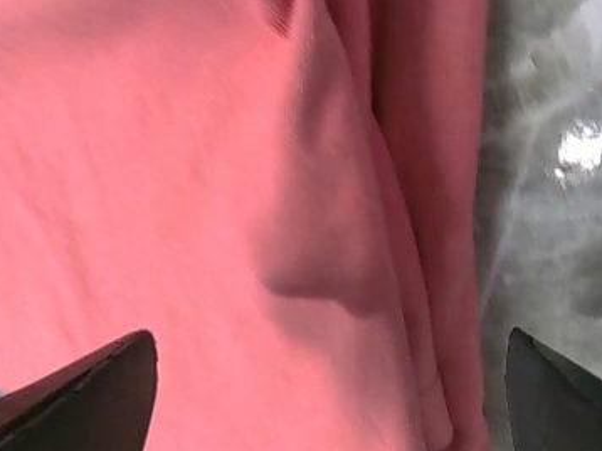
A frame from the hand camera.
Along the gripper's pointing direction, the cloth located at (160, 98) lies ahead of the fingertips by 5 cm.
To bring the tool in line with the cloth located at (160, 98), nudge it left.
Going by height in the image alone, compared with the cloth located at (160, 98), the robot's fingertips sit lower.
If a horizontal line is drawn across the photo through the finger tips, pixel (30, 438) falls below it.
